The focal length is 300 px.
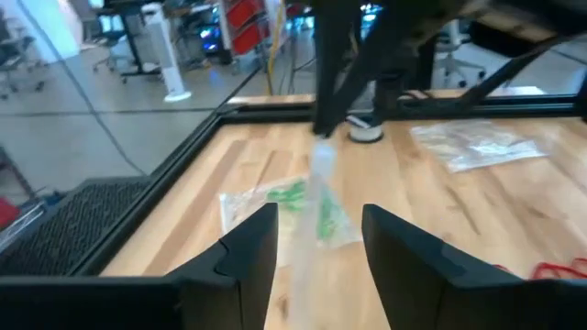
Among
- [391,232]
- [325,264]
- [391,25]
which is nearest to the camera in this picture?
[391,232]

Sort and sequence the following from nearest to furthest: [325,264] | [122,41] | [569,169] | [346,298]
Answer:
[346,298], [325,264], [569,169], [122,41]

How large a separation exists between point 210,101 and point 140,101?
2.823ft

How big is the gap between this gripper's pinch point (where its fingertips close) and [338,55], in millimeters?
72

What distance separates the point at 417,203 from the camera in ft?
1.29

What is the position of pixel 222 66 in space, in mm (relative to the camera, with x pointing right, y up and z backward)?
(-1060, 1462, -4278)

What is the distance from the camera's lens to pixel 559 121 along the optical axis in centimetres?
54.5

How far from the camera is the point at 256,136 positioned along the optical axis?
1.998ft

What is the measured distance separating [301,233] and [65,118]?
362.1 centimetres

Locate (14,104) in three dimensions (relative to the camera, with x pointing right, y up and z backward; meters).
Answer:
(-3.458, 0.771, -3.614)

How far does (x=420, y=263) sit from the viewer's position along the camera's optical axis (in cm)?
6.5

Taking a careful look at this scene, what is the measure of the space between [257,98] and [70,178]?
6.177 feet

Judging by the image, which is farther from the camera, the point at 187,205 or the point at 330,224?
the point at 187,205

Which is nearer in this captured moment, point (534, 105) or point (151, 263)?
point (151, 263)

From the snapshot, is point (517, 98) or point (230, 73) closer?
point (517, 98)

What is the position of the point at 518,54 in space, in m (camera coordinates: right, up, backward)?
(0.121, 0.062, -0.160)

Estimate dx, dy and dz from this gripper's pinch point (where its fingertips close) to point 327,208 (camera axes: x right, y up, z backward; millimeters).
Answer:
(32, -35, -286)

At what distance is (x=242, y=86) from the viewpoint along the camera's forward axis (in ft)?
11.19

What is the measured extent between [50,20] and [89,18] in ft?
2.38

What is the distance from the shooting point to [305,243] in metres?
0.35

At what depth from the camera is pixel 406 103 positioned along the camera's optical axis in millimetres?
627

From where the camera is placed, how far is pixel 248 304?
0.212ft

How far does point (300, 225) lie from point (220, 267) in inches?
12.22

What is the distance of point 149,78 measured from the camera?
13.325 feet

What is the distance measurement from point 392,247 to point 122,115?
3418 millimetres

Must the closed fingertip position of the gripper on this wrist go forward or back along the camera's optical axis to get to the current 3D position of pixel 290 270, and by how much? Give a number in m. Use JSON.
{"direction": "forward", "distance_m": 0.210}

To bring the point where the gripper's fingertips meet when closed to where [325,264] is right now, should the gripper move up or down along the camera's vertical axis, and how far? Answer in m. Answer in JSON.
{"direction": "down", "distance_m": 0.086}
